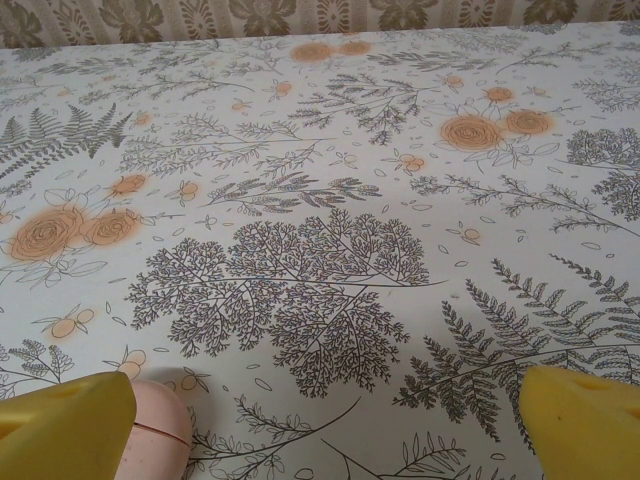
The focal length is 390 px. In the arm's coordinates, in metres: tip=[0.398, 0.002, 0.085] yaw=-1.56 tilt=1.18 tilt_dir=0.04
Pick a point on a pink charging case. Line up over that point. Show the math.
Pink charging case: pixel (158, 432)
Where the gripper would land: (343, 461)
Gap right in the picture ≈ -0.065 m
Gap up in the picture ≈ 0.007 m
Picture right, in the arm's axes = (cos(yaw), sin(yaw)) = (cos(-1.56), sin(-1.56)) = (0.011, -1.000)
Picture up, in the arm's axes = (-sin(yaw), cos(yaw)) = (1.000, 0.011)
Move = gap right * picture right + gap up * picture up = -0.065 * (0.011, -1.000) + 0.007 * (1.000, 0.011) = (0.006, 0.065) m
Goal = tip + move = (0.398, 0.002) + (0.006, 0.065) = (0.404, 0.067) m
Length of the move = sqrt(0.006^2 + 0.065^2) = 0.065 m
Already lined up (within 0.02 m)? 0.065 >= 0.02, so no
